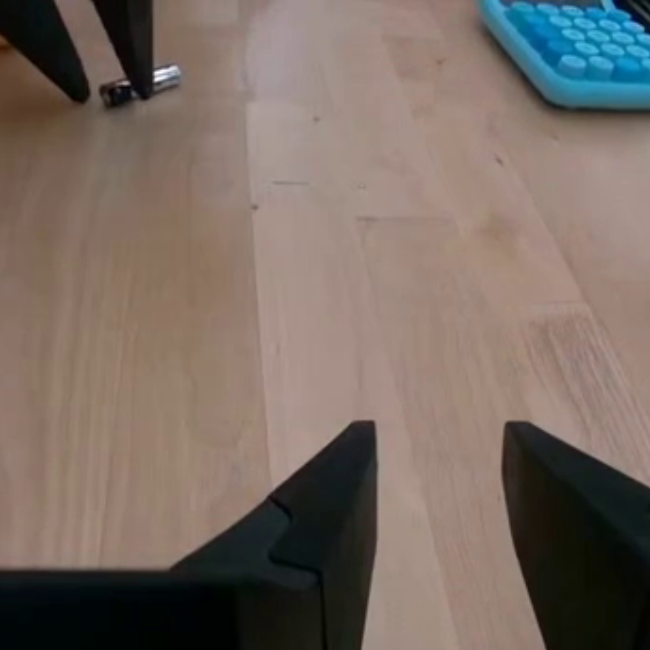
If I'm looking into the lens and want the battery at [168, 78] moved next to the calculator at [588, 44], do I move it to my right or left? left
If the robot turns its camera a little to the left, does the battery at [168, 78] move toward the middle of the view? yes
